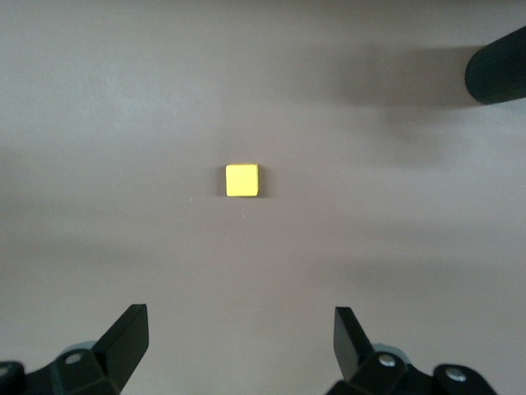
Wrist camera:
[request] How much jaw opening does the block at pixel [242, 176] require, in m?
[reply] Just about 0.051 meters.
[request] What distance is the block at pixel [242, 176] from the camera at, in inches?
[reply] Roughly 20.0 inches from the viewpoint.
